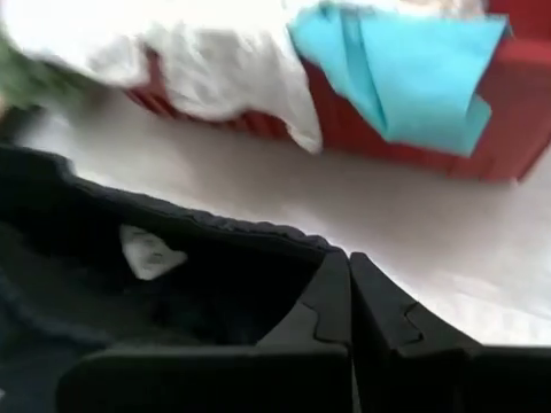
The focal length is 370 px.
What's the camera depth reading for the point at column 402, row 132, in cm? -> About 25.4 cm.
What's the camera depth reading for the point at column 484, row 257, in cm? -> About 37.2 cm.
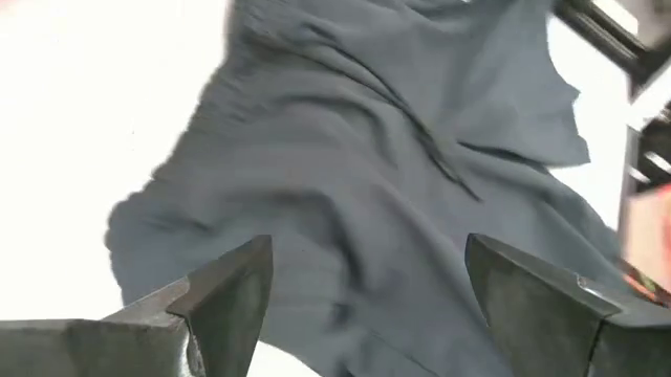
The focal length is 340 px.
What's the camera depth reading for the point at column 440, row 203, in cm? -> About 31.0 cm.
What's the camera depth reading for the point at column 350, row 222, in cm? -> About 25.8 cm.
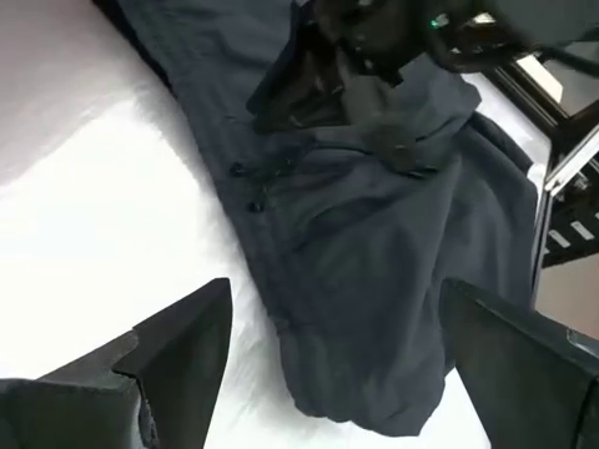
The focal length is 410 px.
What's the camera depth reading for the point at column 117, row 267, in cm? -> About 27.8 cm.
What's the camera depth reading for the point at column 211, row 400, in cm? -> About 8.9 cm.
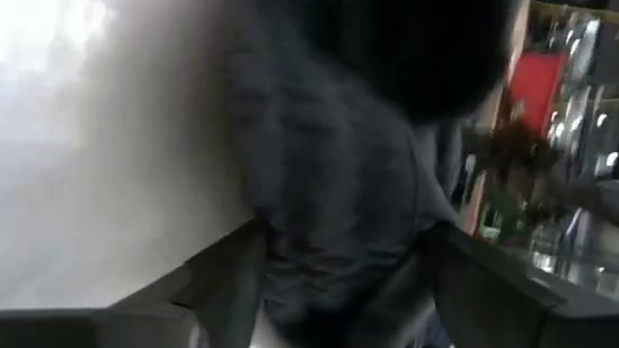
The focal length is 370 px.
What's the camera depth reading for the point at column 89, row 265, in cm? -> About 9.7 cm.
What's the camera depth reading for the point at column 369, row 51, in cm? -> About 11.8 cm.
